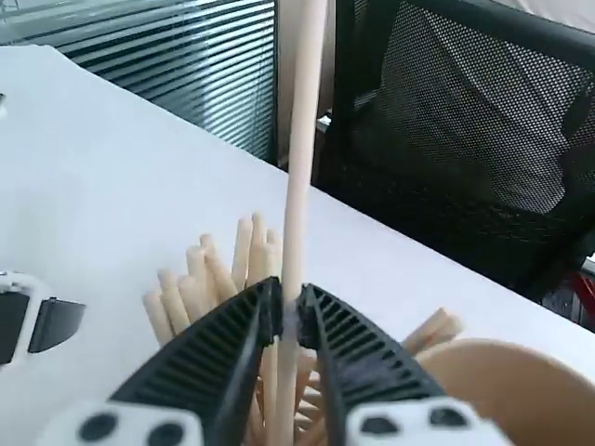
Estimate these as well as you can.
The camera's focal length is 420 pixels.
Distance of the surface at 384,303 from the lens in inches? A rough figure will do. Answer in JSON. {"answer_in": 16}
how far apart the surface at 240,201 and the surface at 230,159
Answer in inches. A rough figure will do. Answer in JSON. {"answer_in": 3}
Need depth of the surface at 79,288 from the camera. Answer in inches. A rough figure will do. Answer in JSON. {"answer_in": 15}
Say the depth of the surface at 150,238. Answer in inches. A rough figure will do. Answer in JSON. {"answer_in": 16}
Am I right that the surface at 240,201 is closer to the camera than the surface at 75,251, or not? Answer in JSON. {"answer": false}
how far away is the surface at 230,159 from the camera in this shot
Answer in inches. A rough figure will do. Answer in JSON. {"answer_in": 20}
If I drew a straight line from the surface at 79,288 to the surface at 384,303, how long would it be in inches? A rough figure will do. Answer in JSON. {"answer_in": 11}
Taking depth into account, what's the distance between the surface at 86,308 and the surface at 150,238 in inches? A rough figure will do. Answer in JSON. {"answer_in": 3}
